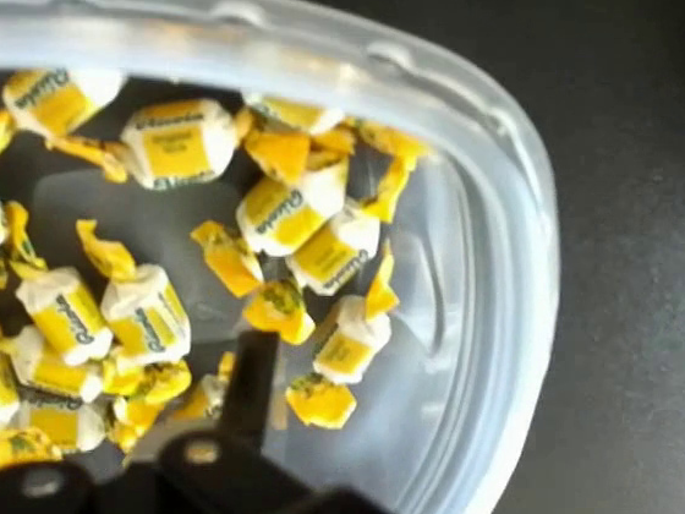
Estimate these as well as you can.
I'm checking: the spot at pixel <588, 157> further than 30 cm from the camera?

No.

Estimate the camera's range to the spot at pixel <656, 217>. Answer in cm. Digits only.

22.7

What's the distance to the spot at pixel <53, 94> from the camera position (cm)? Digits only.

18.0

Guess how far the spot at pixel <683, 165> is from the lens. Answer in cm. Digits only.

21.9

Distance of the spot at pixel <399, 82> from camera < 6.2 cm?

No.

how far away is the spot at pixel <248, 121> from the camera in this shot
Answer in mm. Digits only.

194

